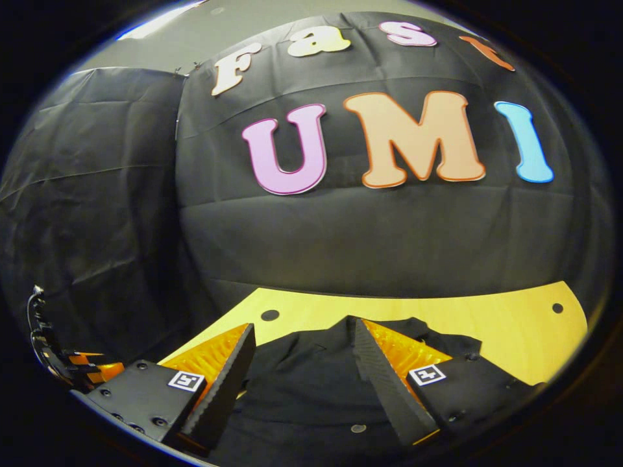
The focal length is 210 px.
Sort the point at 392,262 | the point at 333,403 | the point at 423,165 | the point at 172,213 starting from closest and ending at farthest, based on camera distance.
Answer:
the point at 333,403 < the point at 423,165 < the point at 392,262 < the point at 172,213

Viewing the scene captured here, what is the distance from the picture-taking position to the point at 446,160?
1.487 ft

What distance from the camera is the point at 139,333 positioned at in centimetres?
55.5

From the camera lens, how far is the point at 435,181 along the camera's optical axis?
482mm

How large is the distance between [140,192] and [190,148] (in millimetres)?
317

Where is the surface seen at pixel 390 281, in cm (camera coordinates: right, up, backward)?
(23.7, -15.3, -58.8)

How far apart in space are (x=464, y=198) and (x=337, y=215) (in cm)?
37.0

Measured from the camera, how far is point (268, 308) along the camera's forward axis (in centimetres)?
59.8

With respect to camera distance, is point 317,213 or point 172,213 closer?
point 317,213

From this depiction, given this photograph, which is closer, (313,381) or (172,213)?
(313,381)

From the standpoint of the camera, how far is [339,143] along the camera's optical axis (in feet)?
1.828

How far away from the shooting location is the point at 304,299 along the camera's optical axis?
63.1 centimetres

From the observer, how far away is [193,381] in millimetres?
56

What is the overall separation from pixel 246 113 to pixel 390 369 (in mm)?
849

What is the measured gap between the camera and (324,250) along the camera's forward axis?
65.4 cm

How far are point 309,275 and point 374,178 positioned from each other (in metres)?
0.398

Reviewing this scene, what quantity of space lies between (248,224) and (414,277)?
58.0 cm

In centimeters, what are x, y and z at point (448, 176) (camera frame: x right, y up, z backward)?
(35.9, 18.0, -46.2)

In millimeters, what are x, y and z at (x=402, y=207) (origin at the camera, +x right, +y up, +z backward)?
(244, 82, -536)

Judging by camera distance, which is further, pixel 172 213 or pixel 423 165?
pixel 172 213

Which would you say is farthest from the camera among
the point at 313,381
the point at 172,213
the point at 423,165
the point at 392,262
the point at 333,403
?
the point at 172,213

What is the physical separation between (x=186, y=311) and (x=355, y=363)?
885mm

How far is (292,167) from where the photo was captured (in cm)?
63.4
